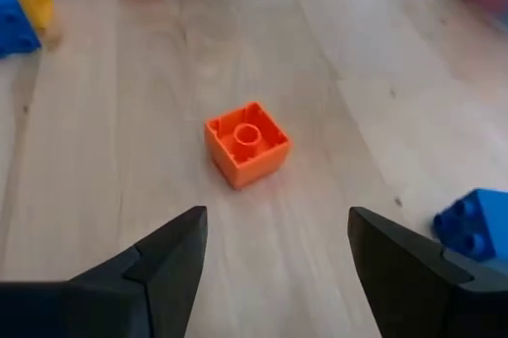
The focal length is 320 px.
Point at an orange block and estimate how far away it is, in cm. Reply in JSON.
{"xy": [247, 141], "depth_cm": 16.1}
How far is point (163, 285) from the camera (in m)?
0.067
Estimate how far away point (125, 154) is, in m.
0.168
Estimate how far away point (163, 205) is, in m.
0.154
